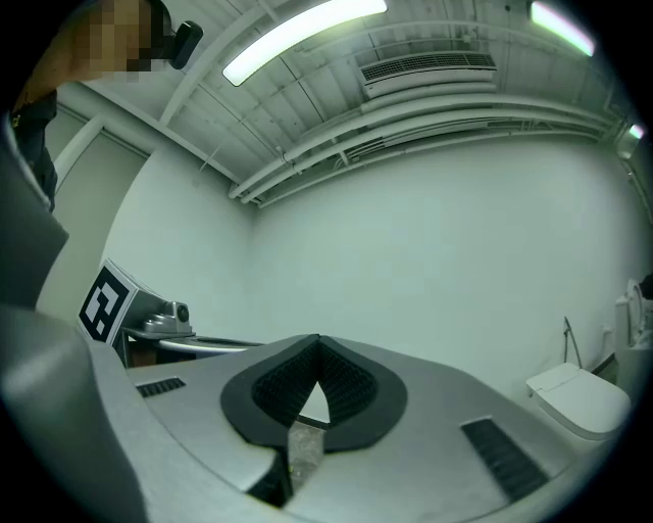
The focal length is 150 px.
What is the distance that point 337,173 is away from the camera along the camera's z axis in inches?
57.86

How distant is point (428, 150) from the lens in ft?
3.746

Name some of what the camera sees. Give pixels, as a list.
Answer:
- lidded toilet (578, 398)

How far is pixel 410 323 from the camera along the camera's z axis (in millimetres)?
935

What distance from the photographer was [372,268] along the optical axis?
1150 mm

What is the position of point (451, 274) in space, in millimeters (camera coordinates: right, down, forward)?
(894, 101, 887)

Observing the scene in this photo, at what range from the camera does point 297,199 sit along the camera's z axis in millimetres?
1733

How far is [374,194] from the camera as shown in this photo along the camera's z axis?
4.247ft

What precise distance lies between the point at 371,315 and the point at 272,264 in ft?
3.708

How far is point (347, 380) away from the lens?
2.95 inches

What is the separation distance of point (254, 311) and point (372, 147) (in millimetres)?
2120

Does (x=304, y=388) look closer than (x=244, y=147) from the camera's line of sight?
Yes

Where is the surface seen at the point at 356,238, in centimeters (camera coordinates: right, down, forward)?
(28.4, -17.9, 127.2)

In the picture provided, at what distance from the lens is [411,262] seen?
40.58 inches

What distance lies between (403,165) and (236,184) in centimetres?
189.8

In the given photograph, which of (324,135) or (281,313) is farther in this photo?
(281,313)

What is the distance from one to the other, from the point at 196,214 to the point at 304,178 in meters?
1.302

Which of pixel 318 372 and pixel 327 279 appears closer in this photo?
pixel 318 372
